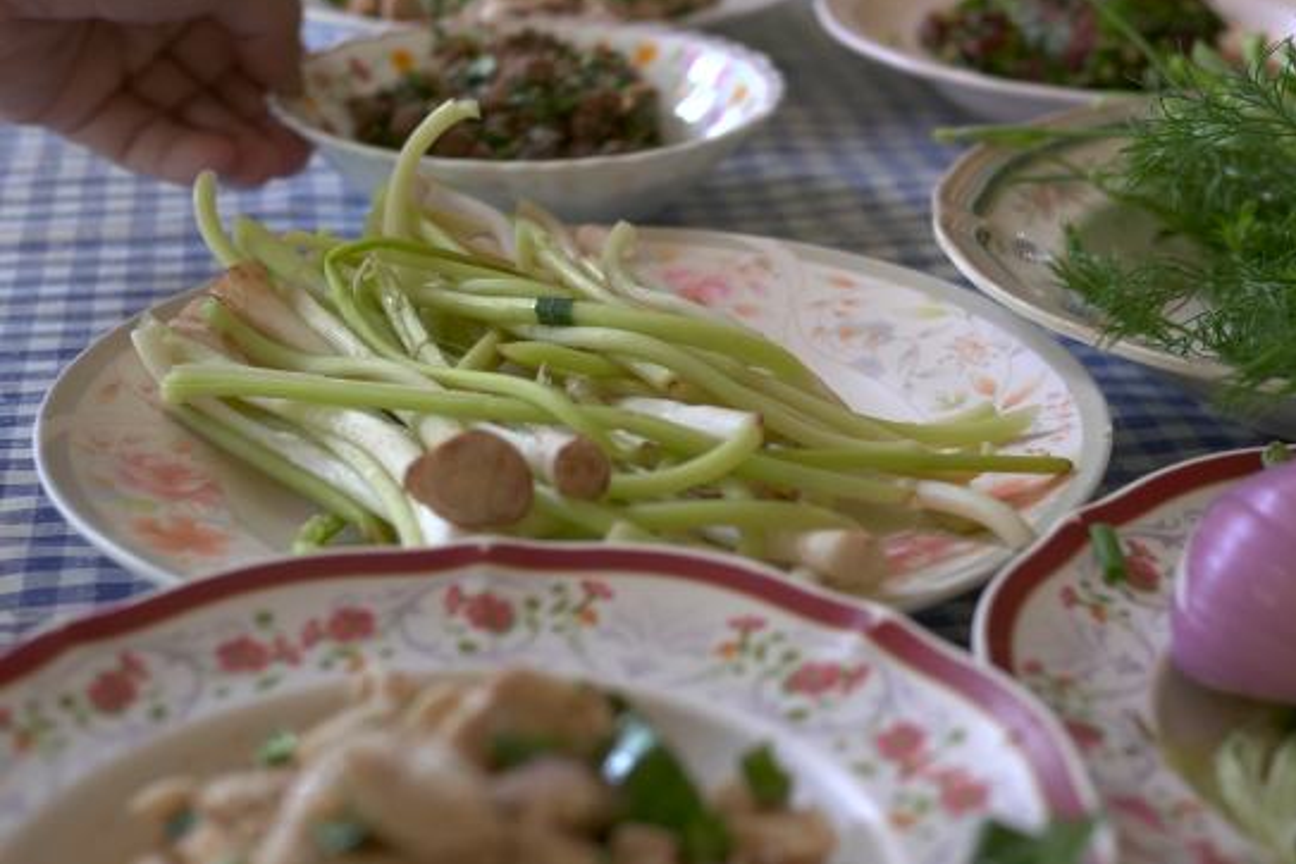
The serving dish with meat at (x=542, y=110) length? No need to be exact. About 161 millimetres
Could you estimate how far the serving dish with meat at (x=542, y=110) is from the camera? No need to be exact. About 760 millimetres
